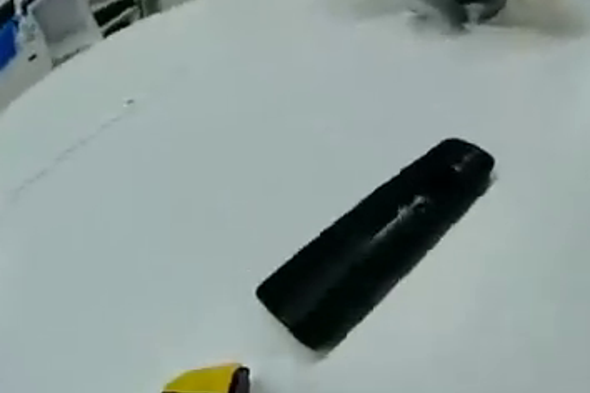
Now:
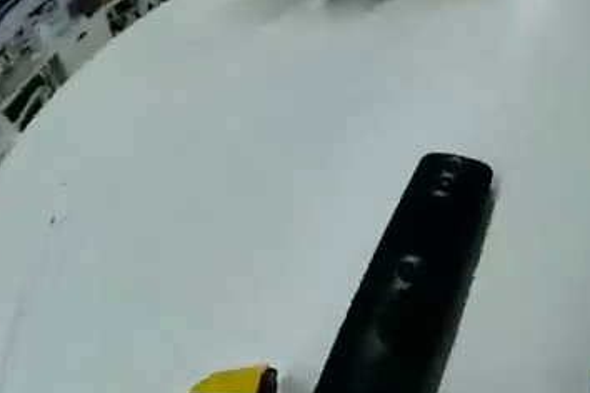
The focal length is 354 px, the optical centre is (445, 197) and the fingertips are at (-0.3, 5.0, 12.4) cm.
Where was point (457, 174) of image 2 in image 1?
[469, 158]
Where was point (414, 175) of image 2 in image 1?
[433, 149]
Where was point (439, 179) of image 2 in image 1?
[461, 158]
